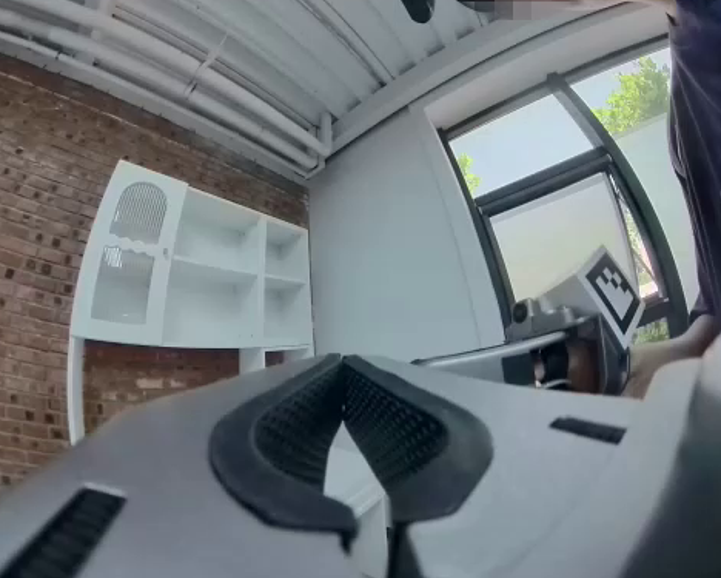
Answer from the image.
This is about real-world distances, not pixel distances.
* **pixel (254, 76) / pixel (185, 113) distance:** 55.4 centimeters
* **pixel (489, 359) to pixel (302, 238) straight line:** 130.4 centimeters
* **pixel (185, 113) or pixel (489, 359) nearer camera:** Pixel (489, 359)
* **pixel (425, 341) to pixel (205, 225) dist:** 130.3 centimeters
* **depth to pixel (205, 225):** 104.3 centimeters
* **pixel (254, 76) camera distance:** 105.9 centimeters
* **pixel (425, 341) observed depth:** 119.4 centimeters
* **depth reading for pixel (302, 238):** 132.1 centimeters
